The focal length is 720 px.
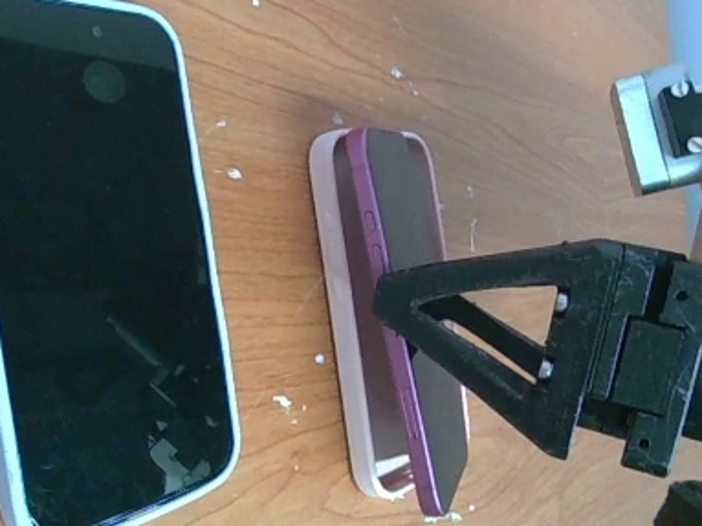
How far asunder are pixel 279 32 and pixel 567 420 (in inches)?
7.04

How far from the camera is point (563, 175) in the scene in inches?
19.35

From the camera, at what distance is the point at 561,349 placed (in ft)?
0.715

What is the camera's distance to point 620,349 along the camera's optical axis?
21.6 centimetres

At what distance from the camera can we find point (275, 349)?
264 millimetres

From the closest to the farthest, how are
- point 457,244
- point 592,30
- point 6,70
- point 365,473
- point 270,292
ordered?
1. point 6,70
2. point 270,292
3. point 365,473
4. point 457,244
5. point 592,30

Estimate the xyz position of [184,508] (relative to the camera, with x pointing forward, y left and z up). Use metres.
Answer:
(0.225, 0.053, -0.078)

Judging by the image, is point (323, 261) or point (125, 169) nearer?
point (125, 169)

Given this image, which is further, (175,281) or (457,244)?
(457,244)

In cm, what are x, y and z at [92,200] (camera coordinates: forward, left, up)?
(19.7, 7.3, 1.8)

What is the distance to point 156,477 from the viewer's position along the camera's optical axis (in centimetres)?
20.4

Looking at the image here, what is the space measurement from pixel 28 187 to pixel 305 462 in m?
0.146

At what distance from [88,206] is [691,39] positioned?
2.445 feet

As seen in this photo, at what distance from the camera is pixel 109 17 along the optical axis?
8.12 inches

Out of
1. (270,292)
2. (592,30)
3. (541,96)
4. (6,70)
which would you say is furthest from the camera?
(592,30)

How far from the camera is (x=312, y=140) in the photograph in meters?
0.291

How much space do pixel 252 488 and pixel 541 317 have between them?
0.824 feet

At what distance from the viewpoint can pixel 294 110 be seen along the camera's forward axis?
28.5cm

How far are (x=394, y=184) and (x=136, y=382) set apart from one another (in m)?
0.136

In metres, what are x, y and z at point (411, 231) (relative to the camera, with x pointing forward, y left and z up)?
(0.299, -0.024, 0.013)

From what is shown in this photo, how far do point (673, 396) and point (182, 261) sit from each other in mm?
150

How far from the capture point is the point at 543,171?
0.468 meters

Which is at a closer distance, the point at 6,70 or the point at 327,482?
the point at 6,70
